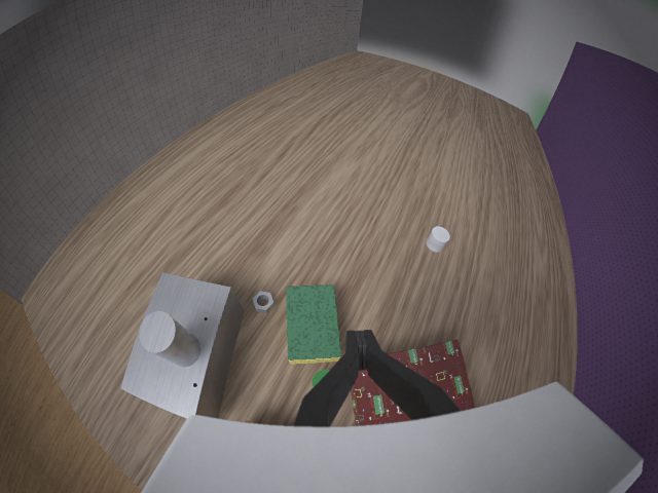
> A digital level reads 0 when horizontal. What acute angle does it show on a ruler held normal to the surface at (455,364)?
90 degrees.
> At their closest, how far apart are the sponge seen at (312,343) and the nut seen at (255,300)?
1.8 cm.
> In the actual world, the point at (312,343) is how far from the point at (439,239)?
25.6 cm.
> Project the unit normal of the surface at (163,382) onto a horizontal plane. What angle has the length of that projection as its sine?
0 degrees.
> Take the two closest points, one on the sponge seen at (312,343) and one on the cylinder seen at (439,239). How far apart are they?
18.6 cm.
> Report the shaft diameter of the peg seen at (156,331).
3.8 cm.
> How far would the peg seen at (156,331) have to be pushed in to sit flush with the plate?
6.1 cm.
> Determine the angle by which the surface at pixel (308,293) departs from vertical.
90 degrees.
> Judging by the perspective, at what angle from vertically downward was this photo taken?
36 degrees.
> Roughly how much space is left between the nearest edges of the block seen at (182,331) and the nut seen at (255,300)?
1.6 cm.
